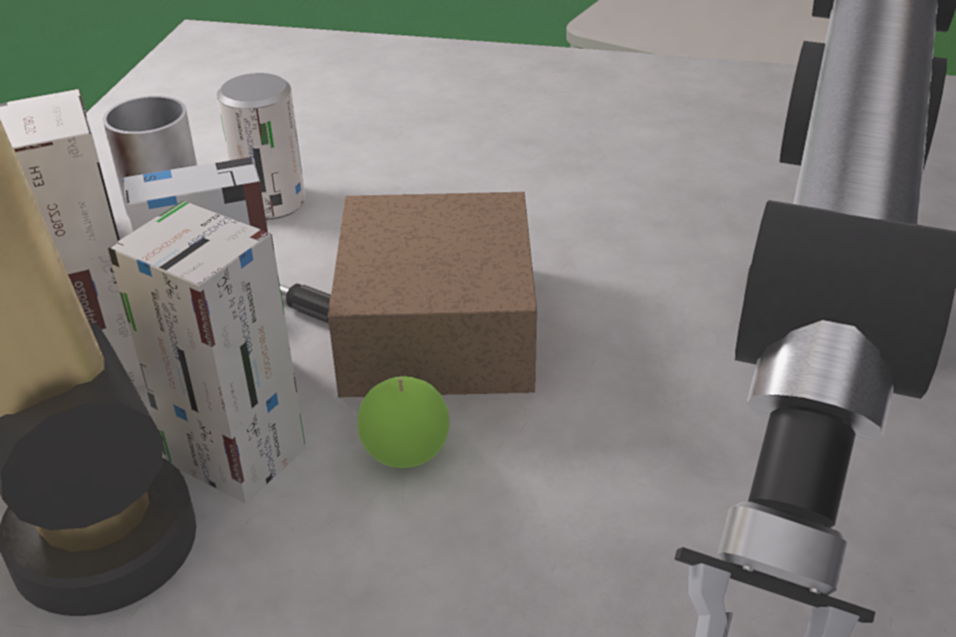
the box near (434, 294) depth value (cm): 78.8
which nearer point (510, 513) or the can near (265, 136): point (510, 513)
the can near (265, 136) → the box near (434, 294) length (cm): 27.4
depth of point (457, 334) (cm): 78.2
camera depth of point (774, 171) (cm): 107.2
point (719, 186) depth estimate (cm): 105.2
point (307, 168) camera depth (cm): 109.1
depth reading for point (823, 545) (cm): 52.8
